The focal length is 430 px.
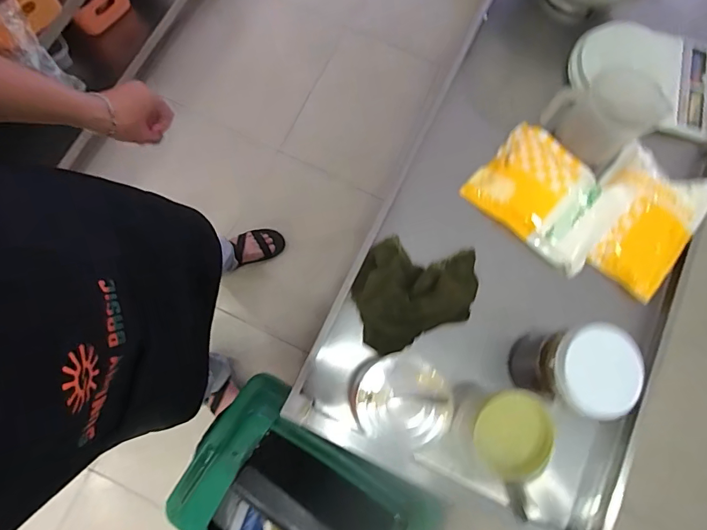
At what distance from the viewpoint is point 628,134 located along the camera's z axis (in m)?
0.553

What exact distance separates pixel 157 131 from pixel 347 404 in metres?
0.479

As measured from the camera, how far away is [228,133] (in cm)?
162.8

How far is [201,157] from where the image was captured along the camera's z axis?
1590 mm

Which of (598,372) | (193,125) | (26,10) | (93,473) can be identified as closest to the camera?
(598,372)

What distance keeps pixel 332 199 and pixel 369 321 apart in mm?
1088

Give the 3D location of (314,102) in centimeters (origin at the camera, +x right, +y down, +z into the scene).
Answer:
(-14.9, -62.4, 165.1)

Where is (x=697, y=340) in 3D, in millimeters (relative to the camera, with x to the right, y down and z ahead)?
(1259, 278, 1576)

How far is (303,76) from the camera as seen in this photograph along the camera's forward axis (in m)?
1.650

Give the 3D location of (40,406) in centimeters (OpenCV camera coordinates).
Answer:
(-22.7, 10.3, 31.3)

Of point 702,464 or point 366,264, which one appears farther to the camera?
point 702,464

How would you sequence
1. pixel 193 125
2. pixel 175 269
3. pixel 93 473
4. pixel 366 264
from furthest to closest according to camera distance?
pixel 193 125, pixel 93 473, pixel 175 269, pixel 366 264

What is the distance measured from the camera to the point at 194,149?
5.216 feet

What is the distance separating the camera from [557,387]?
0.458 meters

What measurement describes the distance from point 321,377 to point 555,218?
14.61 inches

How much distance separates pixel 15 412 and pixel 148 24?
1543mm

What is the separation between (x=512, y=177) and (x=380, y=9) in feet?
4.535

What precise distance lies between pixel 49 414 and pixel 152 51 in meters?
1.587

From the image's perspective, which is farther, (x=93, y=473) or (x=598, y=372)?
(x=93, y=473)

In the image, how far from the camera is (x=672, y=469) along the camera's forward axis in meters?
1.412

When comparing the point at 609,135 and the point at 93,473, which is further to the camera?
the point at 93,473

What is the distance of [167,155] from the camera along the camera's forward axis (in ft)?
5.095

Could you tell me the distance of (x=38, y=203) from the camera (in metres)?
0.522
